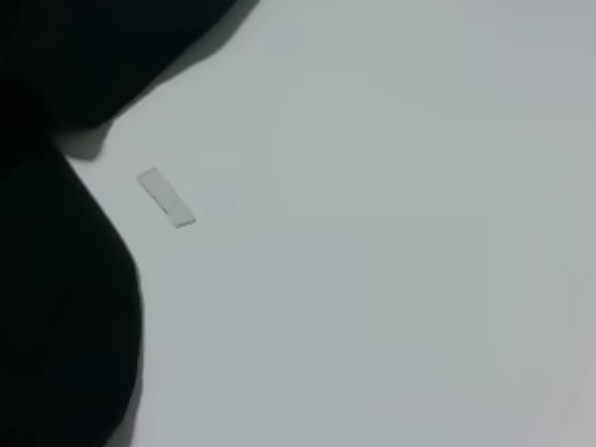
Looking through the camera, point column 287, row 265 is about 0.47 m away.
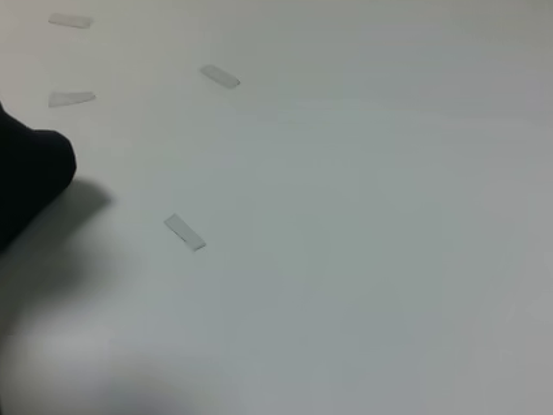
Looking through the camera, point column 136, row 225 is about 0.48 m away.
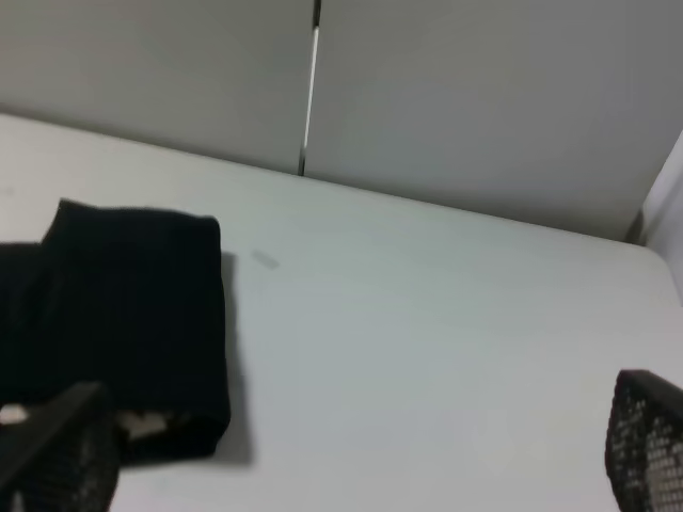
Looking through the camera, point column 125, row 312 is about 0.51 m away.
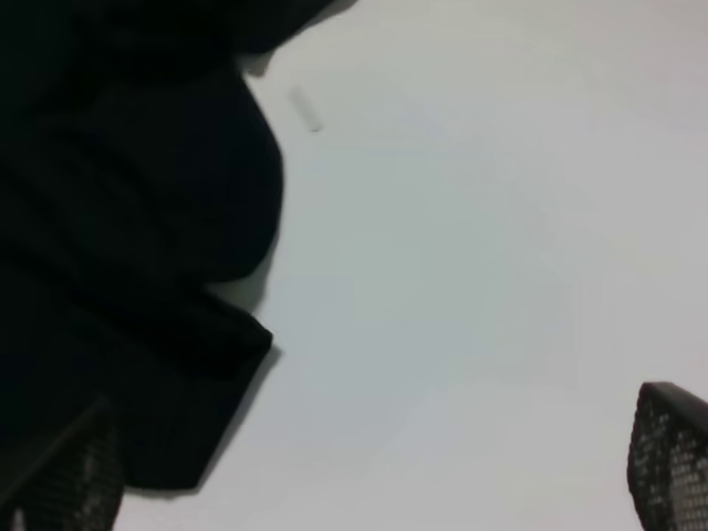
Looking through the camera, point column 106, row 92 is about 0.39 m away.
